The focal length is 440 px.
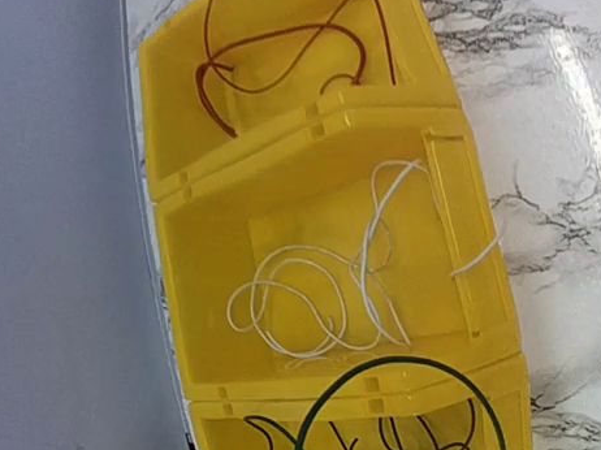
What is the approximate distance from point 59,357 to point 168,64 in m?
0.270

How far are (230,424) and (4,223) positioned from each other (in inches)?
10.94

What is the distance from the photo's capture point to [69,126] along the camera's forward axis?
0.423 meters

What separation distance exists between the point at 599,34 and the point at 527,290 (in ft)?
0.480

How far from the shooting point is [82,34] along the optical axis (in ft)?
1.535

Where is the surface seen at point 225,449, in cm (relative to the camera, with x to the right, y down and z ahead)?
(-4.4, 13.1, 23.2)

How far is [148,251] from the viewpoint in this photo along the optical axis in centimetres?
45.1

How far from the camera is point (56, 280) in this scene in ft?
1.203

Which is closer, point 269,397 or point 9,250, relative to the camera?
point 269,397

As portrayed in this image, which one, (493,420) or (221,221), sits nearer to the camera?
(493,420)

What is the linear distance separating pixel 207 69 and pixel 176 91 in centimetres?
3.4

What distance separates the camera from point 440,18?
239 mm

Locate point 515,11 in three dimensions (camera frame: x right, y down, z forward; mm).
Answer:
(122, -125, 212)

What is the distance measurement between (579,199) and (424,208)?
0.281 ft

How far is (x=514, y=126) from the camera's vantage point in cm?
21.4

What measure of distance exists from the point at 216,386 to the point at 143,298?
0.252 metres

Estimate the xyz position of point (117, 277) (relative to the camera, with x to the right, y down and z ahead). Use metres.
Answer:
(-0.188, 0.052, 0.423)

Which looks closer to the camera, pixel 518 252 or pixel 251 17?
pixel 518 252

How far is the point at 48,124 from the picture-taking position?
40.3 centimetres

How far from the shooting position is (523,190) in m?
0.211

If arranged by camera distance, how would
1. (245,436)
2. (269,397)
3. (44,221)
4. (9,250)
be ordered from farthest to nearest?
(44,221)
(9,250)
(245,436)
(269,397)

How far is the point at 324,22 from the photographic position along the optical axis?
0.915 feet

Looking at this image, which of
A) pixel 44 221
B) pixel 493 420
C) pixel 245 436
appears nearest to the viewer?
pixel 493 420
